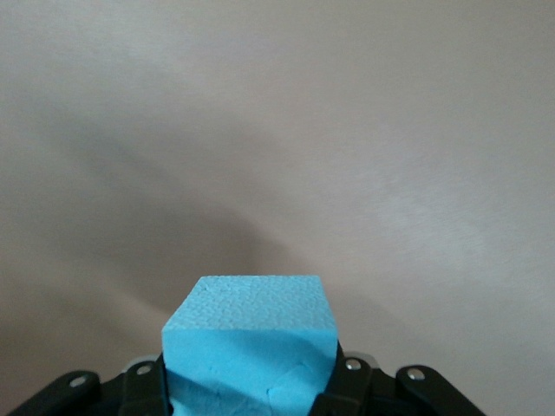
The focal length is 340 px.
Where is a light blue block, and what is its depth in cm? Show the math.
Position in the image: (249, 342)
Endpoints: (162, 345), (336, 345)
Size in the image = 336 - 162 = 174 px
True size: about 5.7 cm
Depth = focal length * true size / size in the image = 340 * 5.7 / 174 = 11.1 cm
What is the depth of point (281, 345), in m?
0.11
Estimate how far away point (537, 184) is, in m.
0.21
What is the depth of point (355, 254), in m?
0.23
